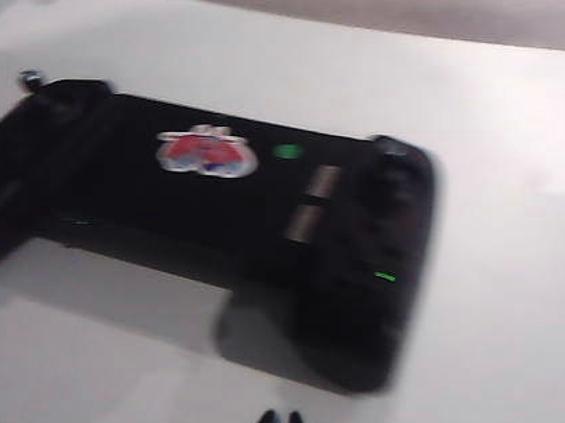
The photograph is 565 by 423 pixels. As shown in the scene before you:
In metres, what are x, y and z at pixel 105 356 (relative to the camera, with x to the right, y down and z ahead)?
(-0.071, 0.058, 0.259)

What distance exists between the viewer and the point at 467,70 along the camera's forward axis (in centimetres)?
35.0

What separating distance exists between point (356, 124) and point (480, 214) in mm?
88

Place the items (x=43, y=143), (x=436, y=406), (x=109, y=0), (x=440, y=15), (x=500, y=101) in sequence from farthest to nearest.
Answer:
(x=440, y=15) > (x=109, y=0) > (x=500, y=101) > (x=43, y=143) > (x=436, y=406)

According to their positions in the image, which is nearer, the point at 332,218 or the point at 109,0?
the point at 332,218

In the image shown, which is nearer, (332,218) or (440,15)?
(332,218)

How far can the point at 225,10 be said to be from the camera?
424 mm

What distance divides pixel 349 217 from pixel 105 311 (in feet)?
0.37

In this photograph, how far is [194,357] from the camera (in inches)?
9.95

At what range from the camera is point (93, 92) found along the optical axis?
1.025 ft

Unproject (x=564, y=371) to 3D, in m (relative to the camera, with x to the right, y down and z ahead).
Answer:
(0.106, 0.060, 0.227)

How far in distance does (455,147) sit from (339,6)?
1.53m

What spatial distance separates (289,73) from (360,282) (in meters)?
0.19

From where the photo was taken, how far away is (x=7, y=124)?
0.991 ft

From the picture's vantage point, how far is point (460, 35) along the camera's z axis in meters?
1.56

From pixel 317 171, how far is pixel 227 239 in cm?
5.1

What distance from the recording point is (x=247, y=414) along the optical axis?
0.769ft

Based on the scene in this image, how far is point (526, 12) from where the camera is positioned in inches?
62.94

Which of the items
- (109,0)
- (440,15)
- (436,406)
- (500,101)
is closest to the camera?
(436,406)

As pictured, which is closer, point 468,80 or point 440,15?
point 468,80

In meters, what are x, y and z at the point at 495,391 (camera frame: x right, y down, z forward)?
(0.079, 0.067, 0.226)

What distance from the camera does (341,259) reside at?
225 mm

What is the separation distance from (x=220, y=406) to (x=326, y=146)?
0.12 meters
